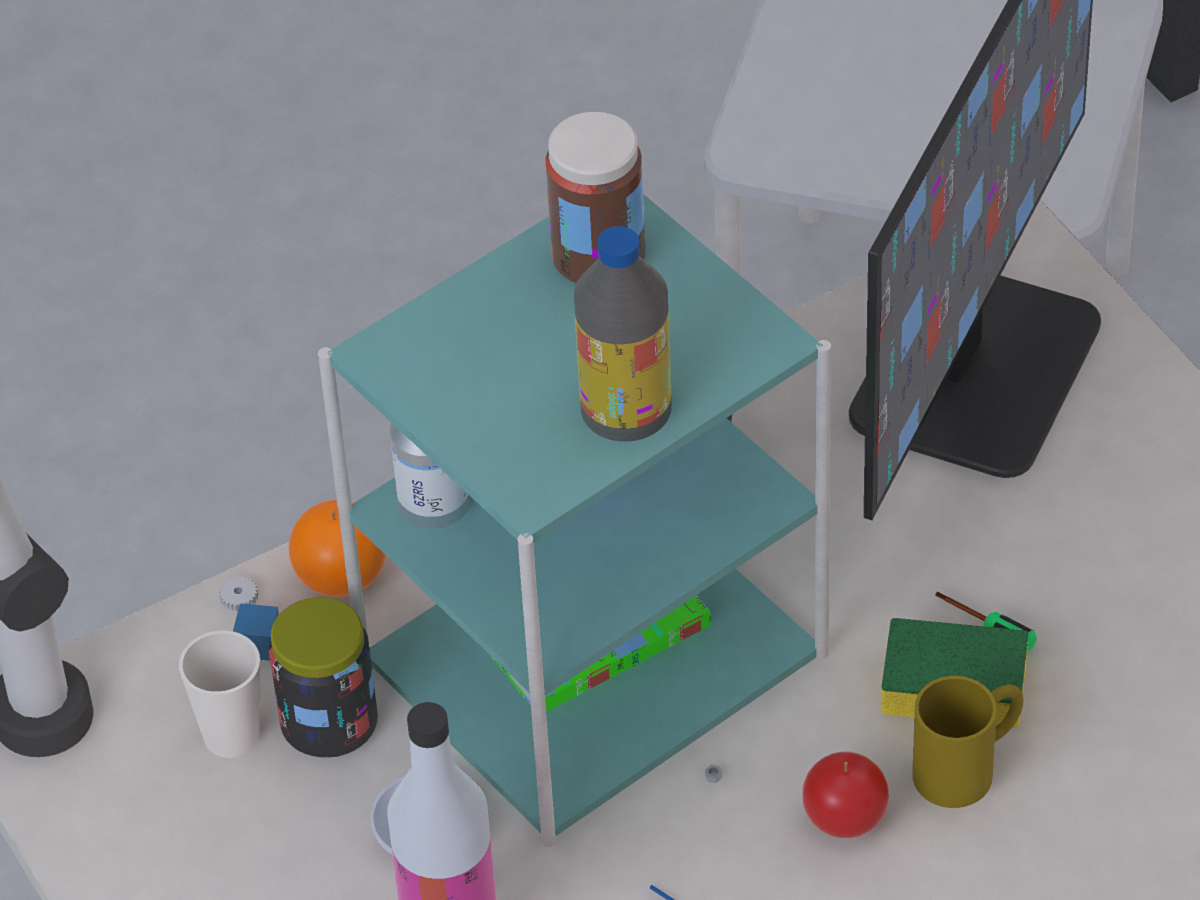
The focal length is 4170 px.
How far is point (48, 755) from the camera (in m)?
3.442
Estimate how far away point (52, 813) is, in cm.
340.9
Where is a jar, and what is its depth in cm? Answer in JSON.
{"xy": [592, 187], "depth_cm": 316.3}
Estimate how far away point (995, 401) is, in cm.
365.2
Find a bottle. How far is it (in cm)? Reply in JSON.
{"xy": [439, 820], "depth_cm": 313.1}
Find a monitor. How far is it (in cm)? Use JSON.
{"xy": [948, 253], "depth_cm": 344.5}
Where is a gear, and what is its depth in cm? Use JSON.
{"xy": [235, 588], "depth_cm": 354.8}
